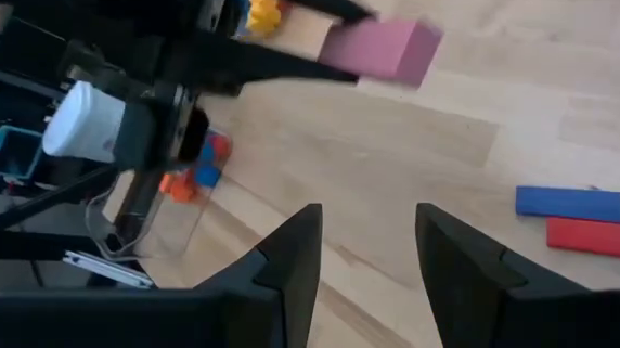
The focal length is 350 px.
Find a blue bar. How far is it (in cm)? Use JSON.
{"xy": [571, 202], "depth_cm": 29.1}
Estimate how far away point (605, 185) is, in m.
0.291
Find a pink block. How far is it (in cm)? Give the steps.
Pixel: (382, 47)
Endpoints: (370, 77), (388, 19)
Size in the image = √((388 - 370)² + (77 - 19)²) = 61 px
True size ≈ 2.5 cm
Distance = focal length × true size / size in the image = 350 × 2.5 / 61 = 14.3 cm
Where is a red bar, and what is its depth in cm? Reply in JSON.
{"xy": [609, 241], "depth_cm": 26.9}
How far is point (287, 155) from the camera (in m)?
0.513
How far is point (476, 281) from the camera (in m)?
0.067
